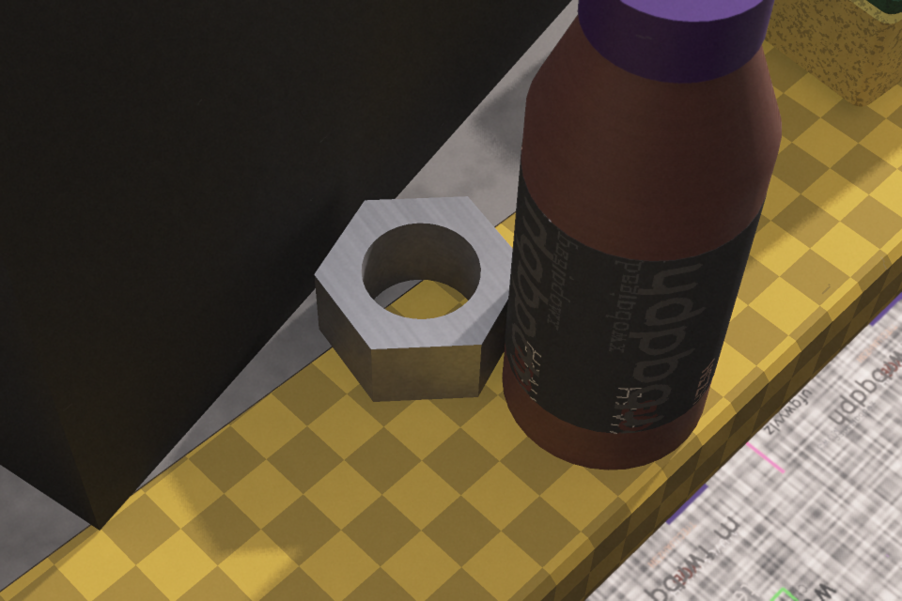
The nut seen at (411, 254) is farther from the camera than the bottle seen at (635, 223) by 8.5 centimetres.
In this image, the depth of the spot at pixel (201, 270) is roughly 29.6 centimetres.
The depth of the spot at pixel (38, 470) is 30.7 centimetres.
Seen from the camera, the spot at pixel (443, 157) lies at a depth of 37.0 centimetres.
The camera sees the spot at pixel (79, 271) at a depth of 25.8 centimetres.
